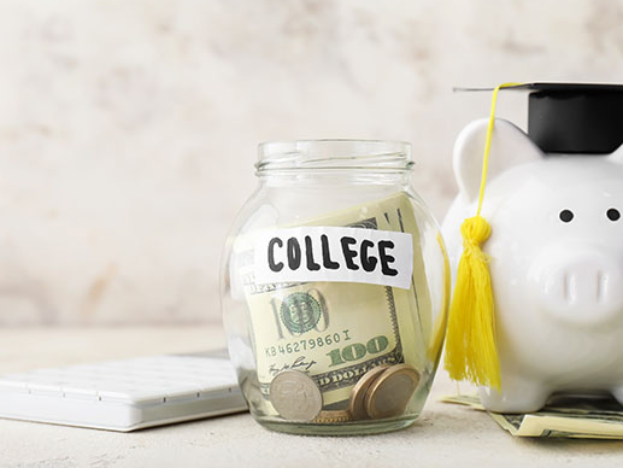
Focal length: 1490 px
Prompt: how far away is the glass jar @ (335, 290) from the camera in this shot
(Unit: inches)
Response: It's about 27.3 in away.

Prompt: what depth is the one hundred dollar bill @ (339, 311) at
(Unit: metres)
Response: Close to 0.692 m.

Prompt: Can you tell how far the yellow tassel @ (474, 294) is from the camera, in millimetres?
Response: It's 745 mm away.

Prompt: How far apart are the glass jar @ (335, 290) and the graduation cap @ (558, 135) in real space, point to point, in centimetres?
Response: Estimated: 16.6 cm.

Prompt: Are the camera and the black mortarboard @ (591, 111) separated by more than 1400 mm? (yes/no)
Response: no

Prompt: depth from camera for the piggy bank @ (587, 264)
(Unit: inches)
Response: Close to 28.6 in.

